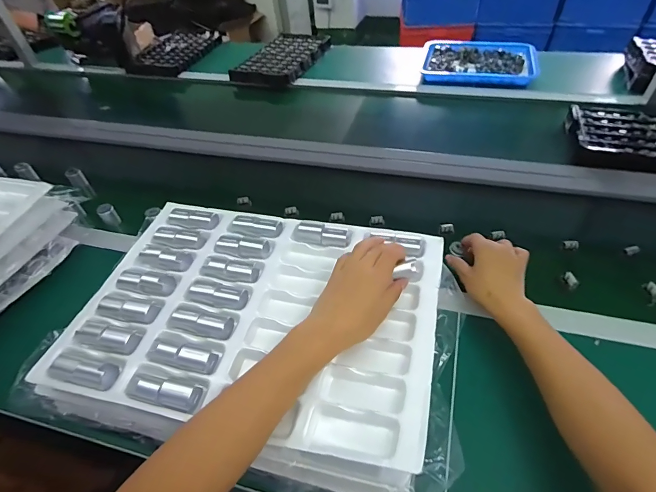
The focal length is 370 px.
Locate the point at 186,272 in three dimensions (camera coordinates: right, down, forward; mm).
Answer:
(-200, 39, 535)

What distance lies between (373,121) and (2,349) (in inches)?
35.79

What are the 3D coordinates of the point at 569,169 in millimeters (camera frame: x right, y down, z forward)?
(515, -163, 774)

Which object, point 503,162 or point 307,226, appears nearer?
point 307,226

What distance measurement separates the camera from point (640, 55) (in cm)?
96.7

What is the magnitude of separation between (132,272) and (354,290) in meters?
0.332

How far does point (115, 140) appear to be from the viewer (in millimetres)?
1313

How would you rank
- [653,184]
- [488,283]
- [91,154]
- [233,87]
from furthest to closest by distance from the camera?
[91,154] > [233,87] > [653,184] > [488,283]

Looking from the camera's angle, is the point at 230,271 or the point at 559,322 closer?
the point at 230,271

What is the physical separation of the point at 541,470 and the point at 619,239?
411 mm

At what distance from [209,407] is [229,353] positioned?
8.7 cm

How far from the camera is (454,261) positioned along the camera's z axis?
0.595 metres

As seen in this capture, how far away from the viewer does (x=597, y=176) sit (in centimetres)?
75.2

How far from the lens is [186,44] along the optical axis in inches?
54.03

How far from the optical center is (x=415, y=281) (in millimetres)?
492

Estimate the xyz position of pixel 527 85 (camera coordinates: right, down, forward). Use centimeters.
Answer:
(55.3, -44.3, 102.3)

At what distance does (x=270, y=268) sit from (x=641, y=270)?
0.584 m

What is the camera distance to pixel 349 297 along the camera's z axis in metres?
0.415

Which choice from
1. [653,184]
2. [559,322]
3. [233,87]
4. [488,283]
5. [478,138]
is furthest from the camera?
[233,87]

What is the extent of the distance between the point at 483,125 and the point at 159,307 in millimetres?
894

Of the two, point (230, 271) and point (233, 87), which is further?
point (233, 87)

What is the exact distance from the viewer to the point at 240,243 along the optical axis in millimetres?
542

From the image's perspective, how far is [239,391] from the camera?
36.3 cm
